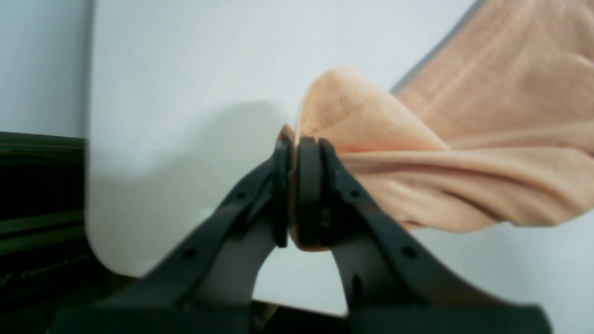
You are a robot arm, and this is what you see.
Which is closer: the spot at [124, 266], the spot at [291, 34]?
spot at [291, 34]

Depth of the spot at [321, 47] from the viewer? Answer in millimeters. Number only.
182

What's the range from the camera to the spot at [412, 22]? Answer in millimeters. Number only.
161

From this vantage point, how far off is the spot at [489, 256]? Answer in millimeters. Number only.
150

